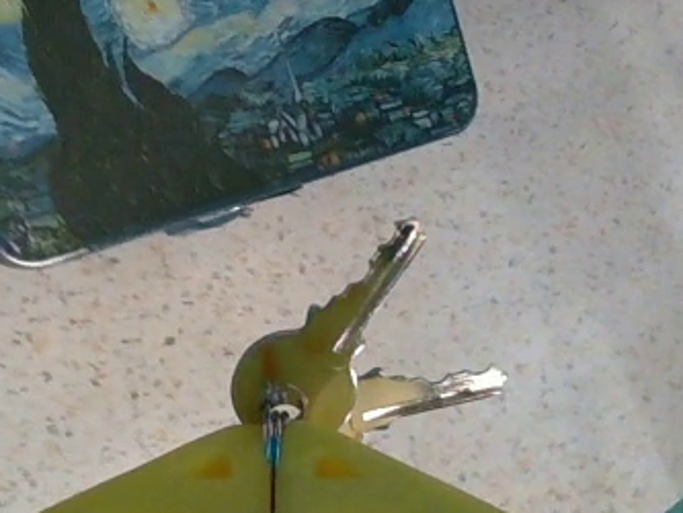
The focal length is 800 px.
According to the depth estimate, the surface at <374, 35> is 257 mm from the camera.
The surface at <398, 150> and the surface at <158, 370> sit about 118 mm from each other.
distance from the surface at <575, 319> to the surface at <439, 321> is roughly 87 mm
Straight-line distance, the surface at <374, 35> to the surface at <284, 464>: 199 mm.
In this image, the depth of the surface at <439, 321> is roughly 366 mm.
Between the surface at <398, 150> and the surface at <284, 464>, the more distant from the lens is the surface at <398, 150>.
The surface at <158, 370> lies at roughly 292 mm from the camera.
